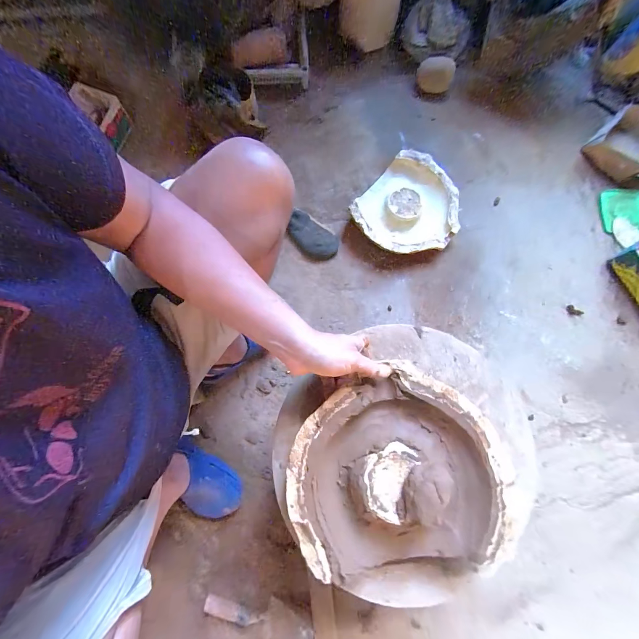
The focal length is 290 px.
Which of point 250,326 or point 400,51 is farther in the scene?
point 400,51

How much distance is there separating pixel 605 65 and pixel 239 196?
1.226 meters

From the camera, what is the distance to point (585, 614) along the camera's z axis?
0.638m

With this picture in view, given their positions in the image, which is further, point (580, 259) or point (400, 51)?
point (400, 51)

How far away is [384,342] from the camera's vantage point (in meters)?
0.467

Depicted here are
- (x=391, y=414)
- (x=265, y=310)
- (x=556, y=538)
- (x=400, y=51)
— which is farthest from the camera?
(x=400, y=51)

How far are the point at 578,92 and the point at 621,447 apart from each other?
1.035 m

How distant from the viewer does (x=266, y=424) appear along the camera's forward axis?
2.371 ft

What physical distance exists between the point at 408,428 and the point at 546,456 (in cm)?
56.1

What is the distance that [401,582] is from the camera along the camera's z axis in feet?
1.343

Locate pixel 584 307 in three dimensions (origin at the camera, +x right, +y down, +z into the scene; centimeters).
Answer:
(71.6, -3.1, 77.6)

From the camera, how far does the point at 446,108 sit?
34.22 inches

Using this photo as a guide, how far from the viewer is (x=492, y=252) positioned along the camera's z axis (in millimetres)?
810

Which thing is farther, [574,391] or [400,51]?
[400,51]

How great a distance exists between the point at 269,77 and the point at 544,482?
4.408 feet

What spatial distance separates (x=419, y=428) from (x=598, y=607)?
2.353 feet

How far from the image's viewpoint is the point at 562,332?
2.495 feet

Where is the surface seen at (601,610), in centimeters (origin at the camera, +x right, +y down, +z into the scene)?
(62.5, 64.5, 63.5)

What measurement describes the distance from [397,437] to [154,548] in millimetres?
648

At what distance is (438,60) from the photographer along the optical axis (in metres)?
0.894

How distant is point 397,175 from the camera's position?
2.628 ft

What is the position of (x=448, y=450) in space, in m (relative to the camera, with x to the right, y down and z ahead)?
(0.183, 0.185, 0.405)

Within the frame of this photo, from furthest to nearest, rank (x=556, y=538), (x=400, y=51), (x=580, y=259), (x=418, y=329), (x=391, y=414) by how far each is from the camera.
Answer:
(x=400, y=51) → (x=580, y=259) → (x=556, y=538) → (x=418, y=329) → (x=391, y=414)
